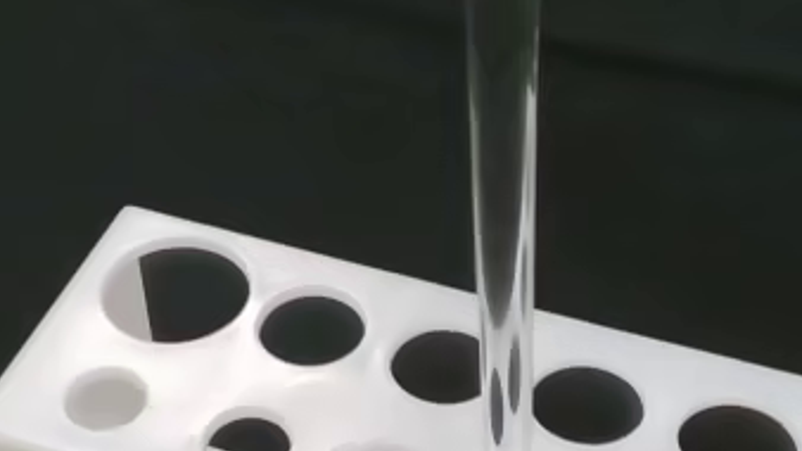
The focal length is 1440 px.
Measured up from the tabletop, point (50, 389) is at 8.7 centimeters.
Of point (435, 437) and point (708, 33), point (708, 33) is lower.
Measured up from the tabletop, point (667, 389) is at 8.7 centimeters.
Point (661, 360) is 8.7 centimeters above the tabletop.
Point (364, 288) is 8.7 centimeters above the tabletop.
